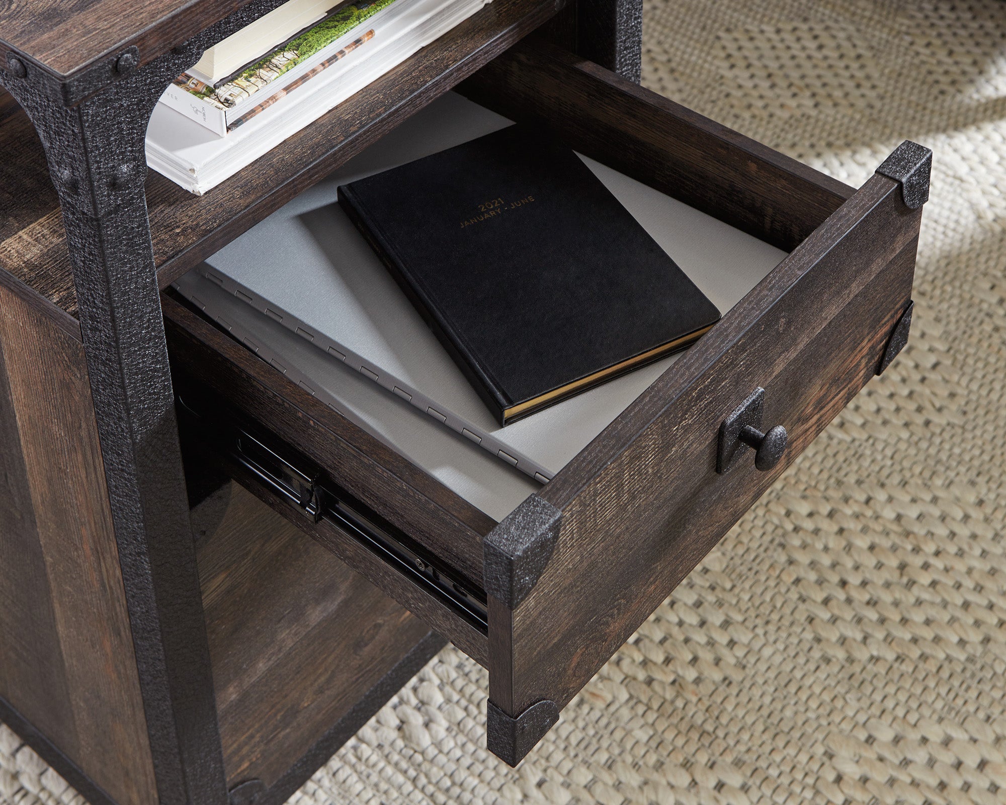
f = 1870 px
Give the depth of the metal corner cap located at [520, 550] relative to the camera. Give it in cm. Format: JSON
Answer: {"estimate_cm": 98.9}
Give the depth of the open drawer located at [646, 453] relative to the camera. Give it in cm. Format: JSON
Answer: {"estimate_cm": 105.8}
Give the depth of the spot at pixel [757, 202] relative to the camera. Give it in cm. Format: JSON
Answer: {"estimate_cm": 125.4}
Give the depth of the spot at pixel [166, 639] relative to the camera. Give it in cm. Format: JSON
Answer: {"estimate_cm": 120.8}
Give the depth of the spot at pixel [358, 94] relative to the camera. Give it in cm. Format: JSON
Answer: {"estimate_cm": 115.7}
Give the depth of the spot at pixel [223, 116] relative to the camera. Give it in cm. Format: JSON
Answer: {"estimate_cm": 108.1}
Find the distance between the open drawer located at [646, 453] and the metal corner cap located at [520, 550]. Give it in cm. Format: JSON
Answer: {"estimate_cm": 11.1}
